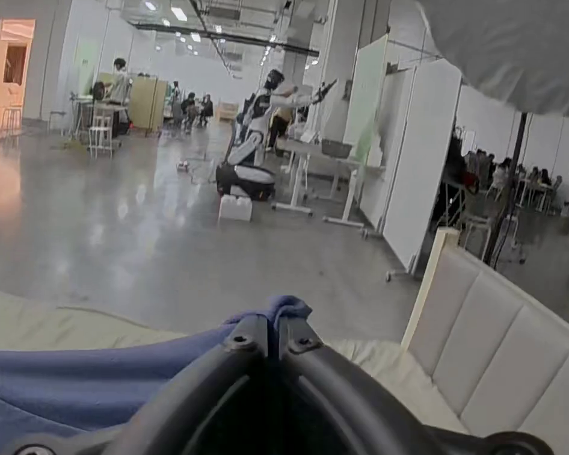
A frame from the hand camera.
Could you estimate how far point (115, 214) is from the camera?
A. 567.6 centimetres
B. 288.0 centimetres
B
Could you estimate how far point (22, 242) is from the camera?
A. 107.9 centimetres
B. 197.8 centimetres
B
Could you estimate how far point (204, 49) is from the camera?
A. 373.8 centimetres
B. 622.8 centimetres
B
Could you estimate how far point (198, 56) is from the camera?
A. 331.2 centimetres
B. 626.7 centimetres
B
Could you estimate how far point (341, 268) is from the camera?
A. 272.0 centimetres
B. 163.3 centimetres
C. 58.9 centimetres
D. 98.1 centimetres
A
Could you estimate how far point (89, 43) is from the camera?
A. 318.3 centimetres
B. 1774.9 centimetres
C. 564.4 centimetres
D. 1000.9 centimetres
C
